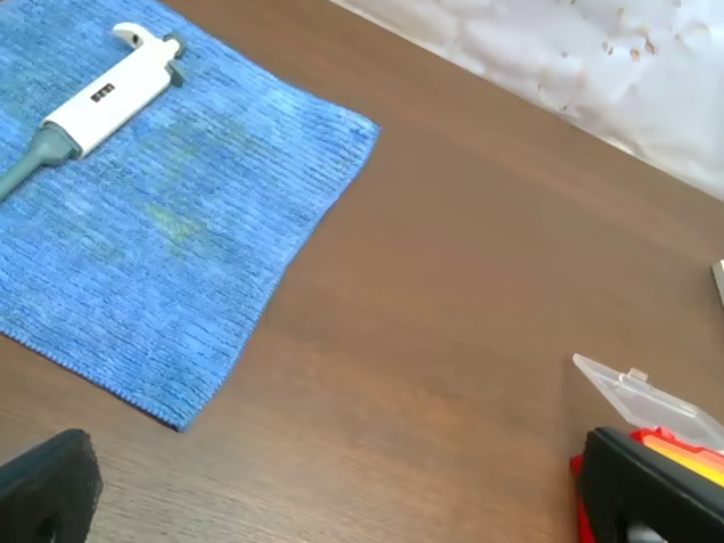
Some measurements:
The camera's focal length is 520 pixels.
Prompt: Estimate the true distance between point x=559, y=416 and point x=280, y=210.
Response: 0.245 meters

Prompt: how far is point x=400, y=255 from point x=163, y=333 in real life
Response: 0.187 meters

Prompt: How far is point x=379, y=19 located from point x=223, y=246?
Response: 0.382 meters

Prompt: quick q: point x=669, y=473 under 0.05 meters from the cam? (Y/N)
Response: N

